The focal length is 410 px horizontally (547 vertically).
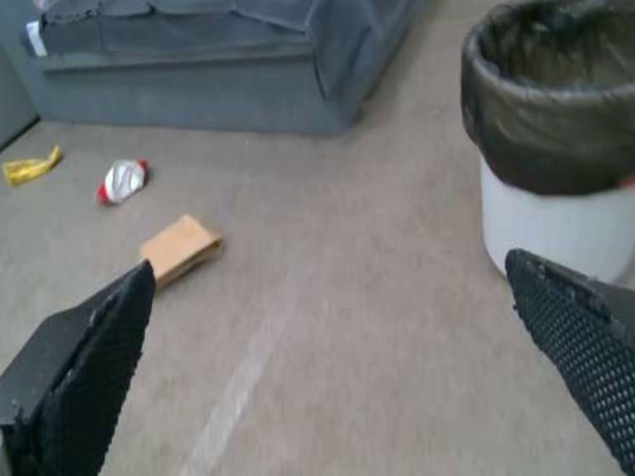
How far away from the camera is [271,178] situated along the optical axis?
980 mm

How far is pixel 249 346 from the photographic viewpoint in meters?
0.67

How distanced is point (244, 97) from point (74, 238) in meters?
0.52

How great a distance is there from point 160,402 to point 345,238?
0.39 metres

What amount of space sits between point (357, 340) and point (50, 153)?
4.507 ft

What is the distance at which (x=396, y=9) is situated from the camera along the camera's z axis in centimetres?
108.7

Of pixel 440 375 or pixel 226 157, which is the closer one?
pixel 440 375

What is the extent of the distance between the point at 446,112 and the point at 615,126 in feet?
1.83

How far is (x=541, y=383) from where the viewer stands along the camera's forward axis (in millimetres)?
527

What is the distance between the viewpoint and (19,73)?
5.135 ft

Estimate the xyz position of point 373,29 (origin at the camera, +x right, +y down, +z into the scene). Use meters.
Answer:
(0.119, -0.344, 0.927)

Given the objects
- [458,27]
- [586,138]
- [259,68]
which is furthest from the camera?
[458,27]

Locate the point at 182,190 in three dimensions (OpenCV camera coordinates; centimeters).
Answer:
(-34.9, -9.0, 104.5)

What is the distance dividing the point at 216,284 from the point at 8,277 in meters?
0.63

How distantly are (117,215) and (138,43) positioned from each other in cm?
38.2

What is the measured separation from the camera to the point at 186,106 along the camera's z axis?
1.25 metres

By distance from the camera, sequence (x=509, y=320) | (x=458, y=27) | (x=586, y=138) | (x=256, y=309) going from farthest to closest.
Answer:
(x=458, y=27), (x=256, y=309), (x=509, y=320), (x=586, y=138)

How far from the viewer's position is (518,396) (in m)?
0.52

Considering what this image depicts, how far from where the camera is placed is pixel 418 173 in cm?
86.7

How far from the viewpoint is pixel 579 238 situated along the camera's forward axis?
538 millimetres

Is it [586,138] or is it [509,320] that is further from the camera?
[509,320]

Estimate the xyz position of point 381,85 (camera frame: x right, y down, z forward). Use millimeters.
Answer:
(172, -312, 1155)
